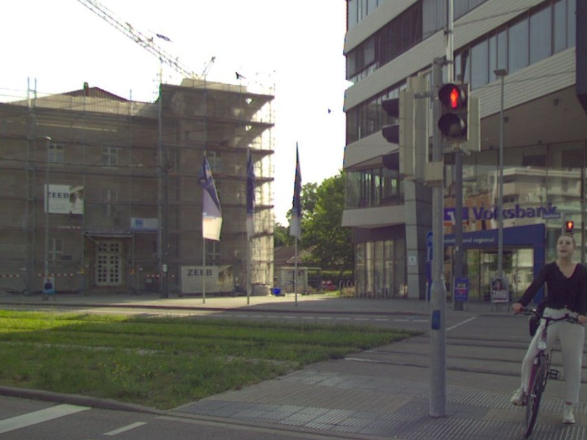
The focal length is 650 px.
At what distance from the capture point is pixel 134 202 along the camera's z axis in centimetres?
4898

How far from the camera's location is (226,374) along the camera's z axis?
9.14 metres

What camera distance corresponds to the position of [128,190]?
47.4 meters

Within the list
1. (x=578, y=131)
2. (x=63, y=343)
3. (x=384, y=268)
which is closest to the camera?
(x=63, y=343)

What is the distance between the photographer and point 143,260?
160 ft

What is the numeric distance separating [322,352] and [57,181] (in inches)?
1570

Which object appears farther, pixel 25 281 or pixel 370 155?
pixel 25 281

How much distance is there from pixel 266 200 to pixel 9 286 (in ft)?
60.9

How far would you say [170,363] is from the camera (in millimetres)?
10675

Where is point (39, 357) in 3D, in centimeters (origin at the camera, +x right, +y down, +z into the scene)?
(-424, 226, 1115)

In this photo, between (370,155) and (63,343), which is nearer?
(63,343)

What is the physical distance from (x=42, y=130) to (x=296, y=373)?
140ft

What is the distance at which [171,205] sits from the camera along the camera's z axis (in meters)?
46.8

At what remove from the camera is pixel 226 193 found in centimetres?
4959

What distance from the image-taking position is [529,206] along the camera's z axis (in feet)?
113

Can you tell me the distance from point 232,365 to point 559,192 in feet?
97.3

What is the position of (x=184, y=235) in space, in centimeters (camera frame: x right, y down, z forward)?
(-760, 116, 4682)

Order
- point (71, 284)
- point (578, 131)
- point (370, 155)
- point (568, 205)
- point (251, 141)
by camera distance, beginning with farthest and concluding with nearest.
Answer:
point (251, 141), point (71, 284), point (370, 155), point (568, 205), point (578, 131)

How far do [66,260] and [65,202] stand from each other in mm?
3894

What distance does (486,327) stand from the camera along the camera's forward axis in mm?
19004

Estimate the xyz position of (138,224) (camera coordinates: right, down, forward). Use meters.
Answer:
(-10.93, 0.41, 47.32)

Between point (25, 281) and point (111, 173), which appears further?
point (111, 173)

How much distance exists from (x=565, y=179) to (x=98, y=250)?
3209 centimetres
